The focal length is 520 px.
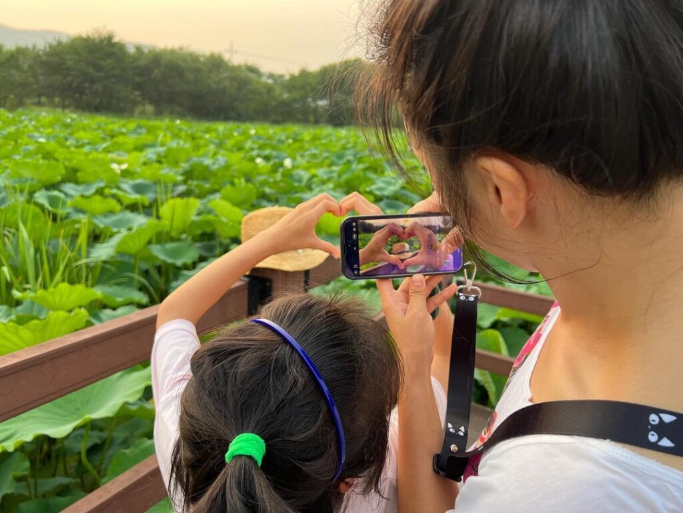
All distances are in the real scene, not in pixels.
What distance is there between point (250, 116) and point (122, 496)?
104 ft

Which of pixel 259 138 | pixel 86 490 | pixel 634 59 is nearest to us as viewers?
pixel 634 59

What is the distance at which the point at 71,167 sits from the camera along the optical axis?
11.4ft

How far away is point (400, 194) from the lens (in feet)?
12.6

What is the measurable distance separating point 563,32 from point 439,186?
170mm

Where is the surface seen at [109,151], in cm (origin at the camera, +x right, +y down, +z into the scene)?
(-240, -109, 537)

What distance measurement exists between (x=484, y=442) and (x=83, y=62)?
32162 mm

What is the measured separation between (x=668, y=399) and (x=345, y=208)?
1.95 ft

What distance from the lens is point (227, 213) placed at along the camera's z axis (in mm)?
2439

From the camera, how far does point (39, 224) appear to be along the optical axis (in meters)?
2.19

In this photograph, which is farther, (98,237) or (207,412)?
(98,237)

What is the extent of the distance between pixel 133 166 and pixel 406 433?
3.39 meters

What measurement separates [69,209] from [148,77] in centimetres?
3128

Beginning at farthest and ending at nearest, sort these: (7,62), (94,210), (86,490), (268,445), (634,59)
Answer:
(7,62) > (94,210) > (86,490) > (268,445) > (634,59)

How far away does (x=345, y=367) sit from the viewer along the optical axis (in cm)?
61

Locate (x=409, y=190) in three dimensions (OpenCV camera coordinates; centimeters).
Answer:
(51, -49, 388)

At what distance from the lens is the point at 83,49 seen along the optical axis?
2859 centimetres

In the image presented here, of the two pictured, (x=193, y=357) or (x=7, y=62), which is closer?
(x=193, y=357)

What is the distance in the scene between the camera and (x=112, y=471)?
3.92 ft

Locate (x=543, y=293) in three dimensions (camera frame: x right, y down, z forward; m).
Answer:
(0.85, 0.16, 2.20)

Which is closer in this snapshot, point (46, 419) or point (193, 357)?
point (193, 357)

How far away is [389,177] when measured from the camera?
403 centimetres

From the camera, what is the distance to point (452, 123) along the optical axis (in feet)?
1.37
